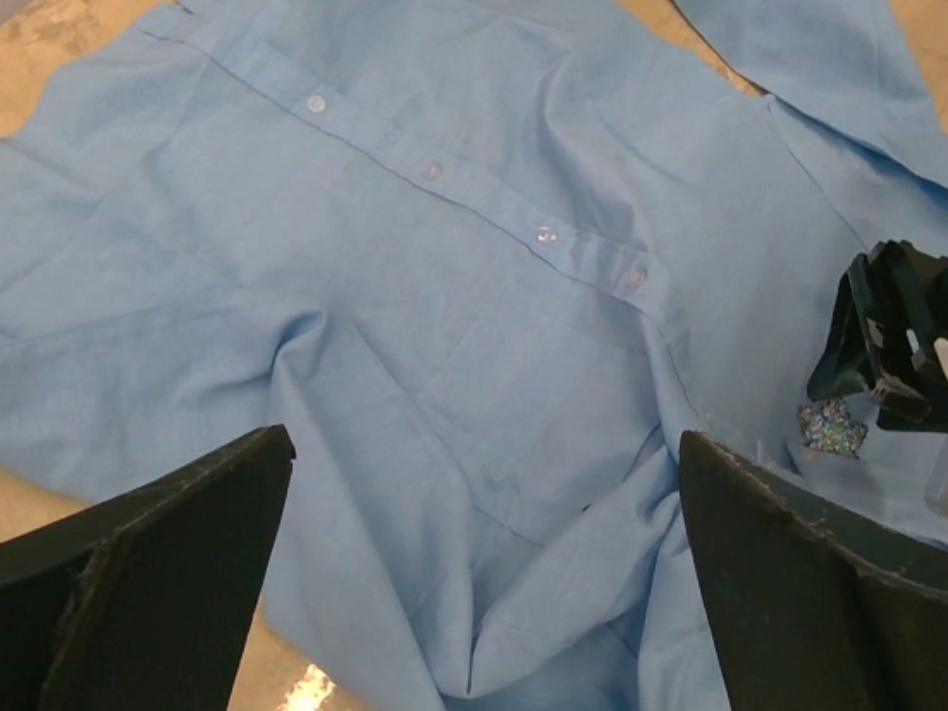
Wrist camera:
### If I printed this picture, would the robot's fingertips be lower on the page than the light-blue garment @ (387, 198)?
Yes.

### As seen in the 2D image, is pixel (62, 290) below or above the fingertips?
In the 2D image, pixel (62, 290) is above the fingertips.

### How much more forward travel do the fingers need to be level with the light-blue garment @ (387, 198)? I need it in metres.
0.256 metres along the approach axis.

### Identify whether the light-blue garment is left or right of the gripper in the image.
Pretty sure it's left.

